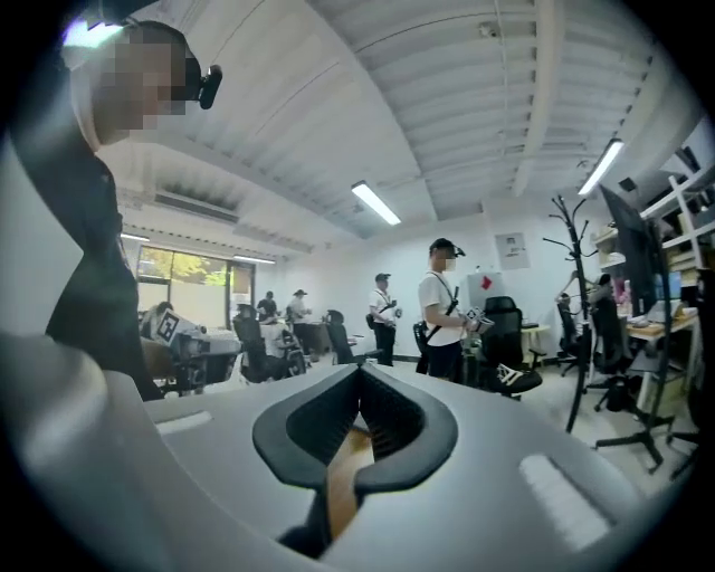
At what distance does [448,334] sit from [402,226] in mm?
2845

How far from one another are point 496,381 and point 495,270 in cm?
163.7

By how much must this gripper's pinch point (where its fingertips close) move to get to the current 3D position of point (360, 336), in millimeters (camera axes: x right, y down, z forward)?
(-25, 1130, 3441)

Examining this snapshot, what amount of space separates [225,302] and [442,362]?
16.987 feet

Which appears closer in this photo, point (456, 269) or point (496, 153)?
point (496, 153)

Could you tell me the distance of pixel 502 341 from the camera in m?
1.368

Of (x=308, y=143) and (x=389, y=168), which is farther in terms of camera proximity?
(x=389, y=168)

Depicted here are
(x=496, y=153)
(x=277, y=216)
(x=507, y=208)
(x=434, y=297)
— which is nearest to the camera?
(x=434, y=297)

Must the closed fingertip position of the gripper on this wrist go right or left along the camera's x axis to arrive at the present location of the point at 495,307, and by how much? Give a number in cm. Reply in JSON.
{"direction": "right", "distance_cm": 137.5}

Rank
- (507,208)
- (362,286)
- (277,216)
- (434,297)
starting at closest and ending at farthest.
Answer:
(434,297) < (507,208) < (277,216) < (362,286)

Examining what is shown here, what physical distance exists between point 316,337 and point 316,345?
0.612 feet

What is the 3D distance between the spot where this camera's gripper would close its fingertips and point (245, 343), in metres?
1.832

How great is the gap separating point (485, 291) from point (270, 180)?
329.5 cm

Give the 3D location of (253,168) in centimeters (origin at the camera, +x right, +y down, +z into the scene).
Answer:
(-138.5, -145.2, 170.0)

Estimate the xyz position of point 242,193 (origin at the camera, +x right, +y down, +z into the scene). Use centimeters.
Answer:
(-185.3, -137.7, 215.2)

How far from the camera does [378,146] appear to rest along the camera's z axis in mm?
1618

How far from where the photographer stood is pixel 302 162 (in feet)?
5.805

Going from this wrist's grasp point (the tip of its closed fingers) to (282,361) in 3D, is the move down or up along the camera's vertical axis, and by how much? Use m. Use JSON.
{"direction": "down", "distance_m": 0.782}

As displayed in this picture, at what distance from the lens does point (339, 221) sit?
3184 millimetres

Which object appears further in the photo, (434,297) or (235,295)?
(235,295)

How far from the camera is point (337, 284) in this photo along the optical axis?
417.0cm

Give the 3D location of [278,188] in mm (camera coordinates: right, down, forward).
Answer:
(-1155, -1306, 2047)

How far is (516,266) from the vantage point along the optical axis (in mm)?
2092

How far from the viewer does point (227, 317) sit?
12.782 feet

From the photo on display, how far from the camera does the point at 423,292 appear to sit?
119.5 cm

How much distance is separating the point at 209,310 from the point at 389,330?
4.541 metres

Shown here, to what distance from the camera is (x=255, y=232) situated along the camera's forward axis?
3.415 m
